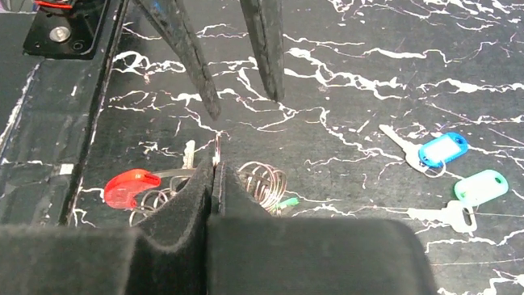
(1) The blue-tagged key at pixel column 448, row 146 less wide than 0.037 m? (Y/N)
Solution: Y
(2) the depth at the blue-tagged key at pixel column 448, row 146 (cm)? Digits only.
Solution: 30
